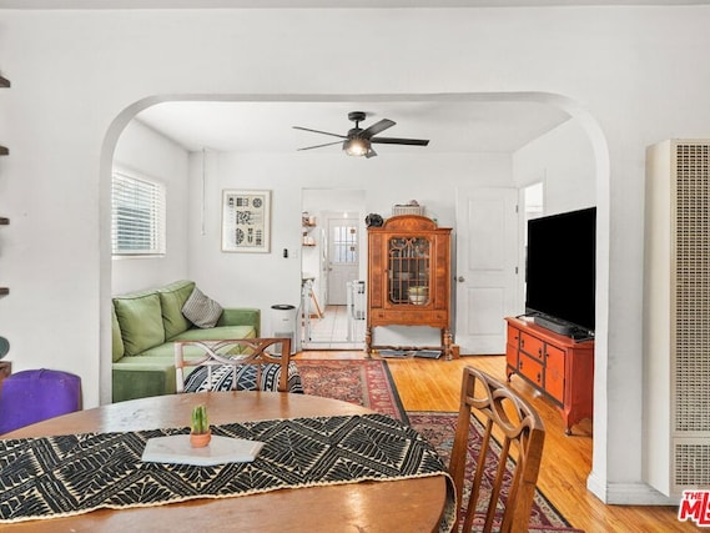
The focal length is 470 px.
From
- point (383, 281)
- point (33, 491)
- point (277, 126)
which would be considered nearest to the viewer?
point (33, 491)

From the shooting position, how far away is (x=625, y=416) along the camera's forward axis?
2392 mm

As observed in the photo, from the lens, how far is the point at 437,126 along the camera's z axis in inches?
181

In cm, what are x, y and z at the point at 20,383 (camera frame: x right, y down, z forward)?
(-159, 56, 219)

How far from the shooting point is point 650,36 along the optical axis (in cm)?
240

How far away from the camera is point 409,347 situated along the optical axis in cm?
581

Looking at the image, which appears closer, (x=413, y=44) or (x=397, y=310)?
(x=413, y=44)

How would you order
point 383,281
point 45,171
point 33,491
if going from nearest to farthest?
point 33,491 < point 45,171 < point 383,281

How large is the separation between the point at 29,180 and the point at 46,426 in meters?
1.52

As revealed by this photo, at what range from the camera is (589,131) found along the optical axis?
2505 millimetres

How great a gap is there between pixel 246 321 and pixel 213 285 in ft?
2.85

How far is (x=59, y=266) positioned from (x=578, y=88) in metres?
2.76

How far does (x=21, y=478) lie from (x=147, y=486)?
30 cm

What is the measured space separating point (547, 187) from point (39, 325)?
4.42 m

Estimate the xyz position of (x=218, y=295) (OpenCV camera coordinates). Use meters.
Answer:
(-1.69, 0.36, 5.82)

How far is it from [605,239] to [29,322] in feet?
9.69

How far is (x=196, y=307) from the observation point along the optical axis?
4.93m

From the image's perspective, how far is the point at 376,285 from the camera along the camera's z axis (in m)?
5.52

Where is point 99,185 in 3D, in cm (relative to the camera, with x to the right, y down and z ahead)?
(-129, -41, 234)

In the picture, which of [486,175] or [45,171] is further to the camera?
[486,175]

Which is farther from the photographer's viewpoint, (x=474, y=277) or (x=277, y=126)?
(x=474, y=277)

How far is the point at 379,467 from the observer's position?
3.71 feet

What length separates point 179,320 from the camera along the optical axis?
15.2 ft
